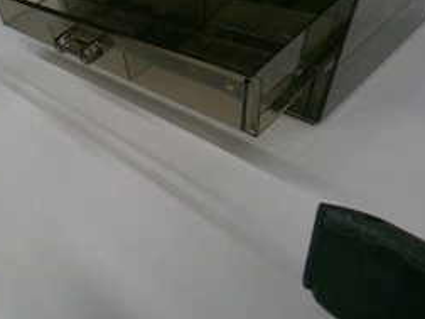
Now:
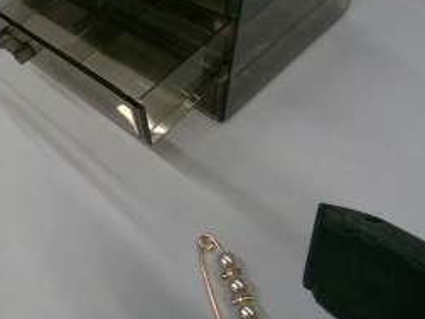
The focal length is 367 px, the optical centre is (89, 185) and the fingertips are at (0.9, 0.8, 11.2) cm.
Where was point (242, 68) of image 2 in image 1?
[349, 54]
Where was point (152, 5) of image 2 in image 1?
out of view
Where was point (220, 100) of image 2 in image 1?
[315, 97]
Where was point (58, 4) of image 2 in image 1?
[117, 16]
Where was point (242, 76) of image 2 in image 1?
[346, 65]
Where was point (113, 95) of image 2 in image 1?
[217, 74]
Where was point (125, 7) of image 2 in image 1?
[196, 9]
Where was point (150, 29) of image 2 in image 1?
[227, 29]
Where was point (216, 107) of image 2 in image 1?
[309, 107]
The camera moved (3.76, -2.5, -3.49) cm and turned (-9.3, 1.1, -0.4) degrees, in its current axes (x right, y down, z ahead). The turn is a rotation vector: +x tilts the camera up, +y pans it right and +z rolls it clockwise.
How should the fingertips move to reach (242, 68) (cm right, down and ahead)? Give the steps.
In image 1: (349, 54)
Lens distortion: small
Corrected for the turn = (349, 54) rotated by (9.3, -1.1, 0.4) degrees = (359, -14)
Disparity in x = 359 − 242 = 117 px
Pixels from centre = 359 − 89 = 270 px
Depth = (focal length × move right − pixels from centre × move ahead) / disparity = (367 × 3.76 − 270 × (-3.49)) / 117 = (1379.92 − (-942.3)) / 117 = 2322.22 / 117 = 19.8 cm
Right of the camera = (x − centre x) × depth / focal length = (242 − 89) × 19.8 / 367 = 8.3 cm
Down from the camera = (y − centre y) × depth / focal length = (68 − 185) × 19.8 / 367 = -6.3 cm
From the fingertips = (right, down, depth) − fingertips = (8.3, -6.3, 19.8) − (0.9, 0.8, 11.2) = (7.4, -7.1, 8.6) cm
Is that point where the fingertips would close? no
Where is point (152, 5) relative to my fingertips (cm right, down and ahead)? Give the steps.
In image 1: out of view, so can't triangulate
Estimated depth ≈ 21.5 cm
Right of the camera = (x − centre x) × depth / focal length = (152 − 89) × 21.5 / 367 = 3.7 cm
Down from the camera = (y − centre y) × depth / focal length = (5 − 185) × 21.5 / 367 = -10.5 cm
From the fingertips = (right, down, depth) − fingertips = (3.7, -10.5, 21.5) − (0.9, 0.8, 11.2) = (2.8, -11.3, 10.3) cm
Is that point where the fingertips would close? no
